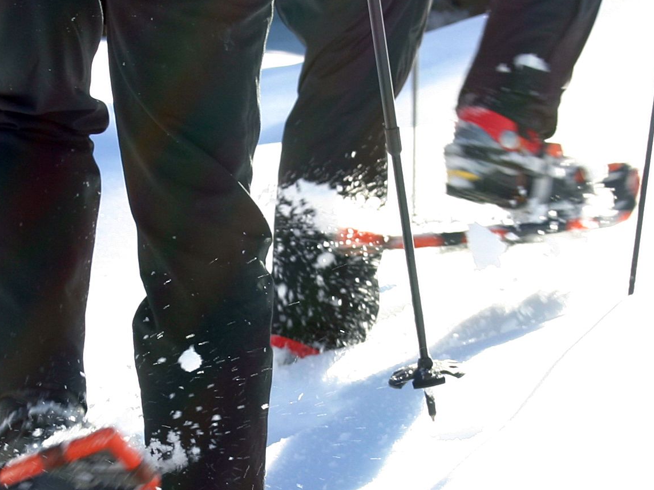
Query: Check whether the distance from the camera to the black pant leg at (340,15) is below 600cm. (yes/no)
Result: yes
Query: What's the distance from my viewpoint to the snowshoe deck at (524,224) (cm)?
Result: 258cm
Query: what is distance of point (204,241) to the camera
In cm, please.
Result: 165cm
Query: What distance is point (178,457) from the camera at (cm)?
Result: 167cm
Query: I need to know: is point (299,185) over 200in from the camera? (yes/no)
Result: no
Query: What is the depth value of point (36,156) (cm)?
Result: 171cm
